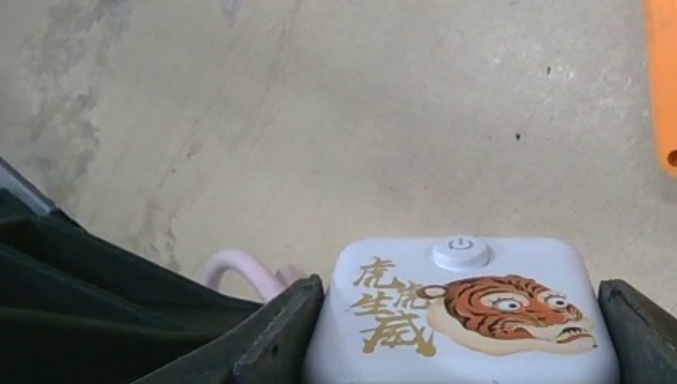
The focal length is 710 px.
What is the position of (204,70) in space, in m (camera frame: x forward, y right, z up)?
(0.440, -0.078, 0.073)

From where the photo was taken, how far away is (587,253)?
0.280 metres

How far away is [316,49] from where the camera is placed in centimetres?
38.1

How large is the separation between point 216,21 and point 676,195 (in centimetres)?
28.8

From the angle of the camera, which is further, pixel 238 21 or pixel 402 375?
pixel 238 21

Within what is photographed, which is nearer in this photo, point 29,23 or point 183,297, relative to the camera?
point 183,297

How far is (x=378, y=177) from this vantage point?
1.158 feet

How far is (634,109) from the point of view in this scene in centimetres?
26.7

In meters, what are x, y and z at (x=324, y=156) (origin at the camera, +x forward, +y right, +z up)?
(0.376, -0.006, 0.019)

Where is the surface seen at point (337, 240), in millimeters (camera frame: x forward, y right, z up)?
(370, 1, -25)

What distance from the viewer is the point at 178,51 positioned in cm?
45.6

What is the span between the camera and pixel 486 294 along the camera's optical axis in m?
0.126

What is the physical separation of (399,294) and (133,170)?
1.260 feet

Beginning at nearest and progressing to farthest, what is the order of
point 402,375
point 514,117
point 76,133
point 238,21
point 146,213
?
point 402,375 → point 514,117 → point 238,21 → point 146,213 → point 76,133

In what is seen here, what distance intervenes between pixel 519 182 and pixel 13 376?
21.8cm

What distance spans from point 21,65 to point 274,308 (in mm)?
520

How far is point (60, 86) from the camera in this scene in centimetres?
54.2

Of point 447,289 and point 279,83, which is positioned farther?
point 279,83

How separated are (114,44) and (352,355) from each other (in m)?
0.432

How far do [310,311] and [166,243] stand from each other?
0.350 meters

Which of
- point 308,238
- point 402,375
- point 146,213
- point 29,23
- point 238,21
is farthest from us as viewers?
point 29,23

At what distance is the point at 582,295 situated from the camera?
0.402 feet

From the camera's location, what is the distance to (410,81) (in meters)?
0.340
